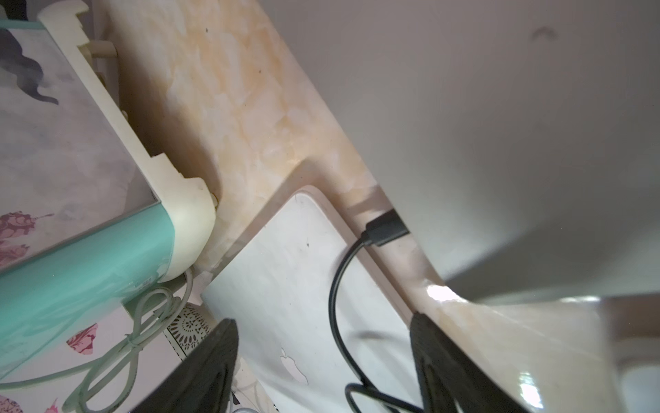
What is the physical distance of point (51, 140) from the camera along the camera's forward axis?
139 mm

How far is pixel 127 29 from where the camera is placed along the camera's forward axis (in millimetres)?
174

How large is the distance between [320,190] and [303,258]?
4.0 cm

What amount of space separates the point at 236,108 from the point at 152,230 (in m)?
0.091

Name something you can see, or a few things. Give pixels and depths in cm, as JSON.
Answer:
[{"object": "white laptop", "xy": [304, 267], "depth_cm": 13.5}]

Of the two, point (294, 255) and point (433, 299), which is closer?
point (433, 299)

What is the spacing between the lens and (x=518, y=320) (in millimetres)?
85

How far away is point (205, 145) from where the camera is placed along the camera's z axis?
168mm

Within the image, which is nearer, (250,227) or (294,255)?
(294,255)

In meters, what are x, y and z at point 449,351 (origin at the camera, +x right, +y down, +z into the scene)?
(0.040, 0.045, 0.073)

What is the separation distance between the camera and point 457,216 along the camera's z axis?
0.244 feet

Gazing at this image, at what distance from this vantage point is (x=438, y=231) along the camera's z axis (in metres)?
0.080

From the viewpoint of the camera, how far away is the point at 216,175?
0.177 metres

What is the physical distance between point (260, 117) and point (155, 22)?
0.101 meters

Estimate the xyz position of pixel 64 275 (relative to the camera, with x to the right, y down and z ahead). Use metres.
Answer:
(-0.136, 0.037, 0.121)

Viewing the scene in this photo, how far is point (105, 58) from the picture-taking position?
0.202m

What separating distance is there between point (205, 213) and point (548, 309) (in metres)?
0.184

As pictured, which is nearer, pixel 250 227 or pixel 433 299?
pixel 433 299
